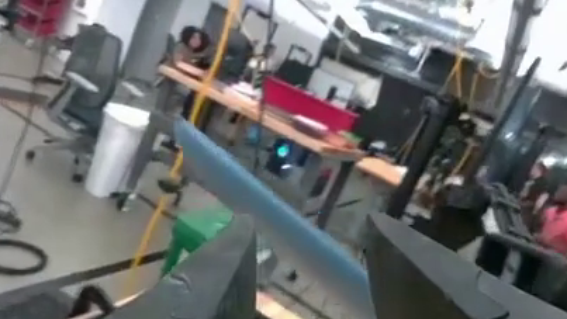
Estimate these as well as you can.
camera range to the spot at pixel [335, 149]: 8.3ft
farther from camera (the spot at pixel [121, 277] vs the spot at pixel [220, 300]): the spot at pixel [121, 277]
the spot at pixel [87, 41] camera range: 11.2ft
